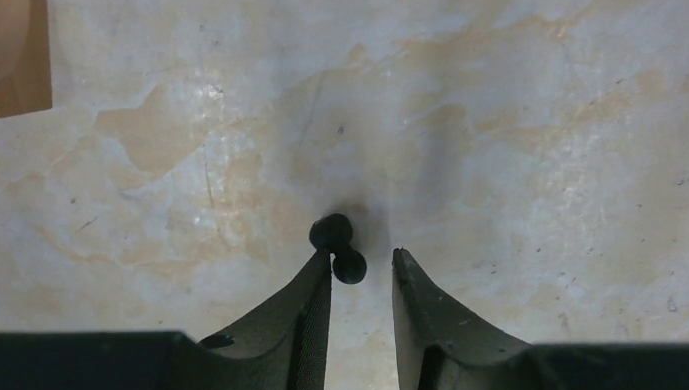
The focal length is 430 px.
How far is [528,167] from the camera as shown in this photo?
14.7 cm

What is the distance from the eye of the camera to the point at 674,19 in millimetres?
127

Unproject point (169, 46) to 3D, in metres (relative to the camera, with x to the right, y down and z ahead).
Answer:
(-0.059, -0.050, 0.149)

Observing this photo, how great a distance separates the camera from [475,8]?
133 mm

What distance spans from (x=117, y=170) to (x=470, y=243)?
0.14 meters

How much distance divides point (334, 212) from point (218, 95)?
0.06 metres

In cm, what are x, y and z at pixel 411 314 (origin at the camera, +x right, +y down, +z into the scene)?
(1.5, 2.6, 9.3)

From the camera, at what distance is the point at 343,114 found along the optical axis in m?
0.15

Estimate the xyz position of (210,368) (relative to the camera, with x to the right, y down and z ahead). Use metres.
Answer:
(-0.012, 0.016, 0.040)

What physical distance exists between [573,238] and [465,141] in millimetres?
54

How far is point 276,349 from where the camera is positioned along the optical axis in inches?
2.62

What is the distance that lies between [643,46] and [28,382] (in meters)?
0.16

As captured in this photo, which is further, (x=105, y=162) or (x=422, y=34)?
(x=105, y=162)

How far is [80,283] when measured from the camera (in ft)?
0.61

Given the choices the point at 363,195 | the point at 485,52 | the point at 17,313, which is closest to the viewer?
the point at 485,52

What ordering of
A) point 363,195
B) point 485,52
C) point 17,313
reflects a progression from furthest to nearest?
1. point 17,313
2. point 363,195
3. point 485,52

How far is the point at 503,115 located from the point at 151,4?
0.401ft

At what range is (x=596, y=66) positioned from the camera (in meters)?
0.13

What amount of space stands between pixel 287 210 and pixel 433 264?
5.9 cm

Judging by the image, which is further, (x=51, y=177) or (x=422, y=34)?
(x=51, y=177)

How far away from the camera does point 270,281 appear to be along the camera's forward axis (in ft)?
0.57

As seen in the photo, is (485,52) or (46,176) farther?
(46,176)

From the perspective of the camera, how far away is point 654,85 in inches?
5.26
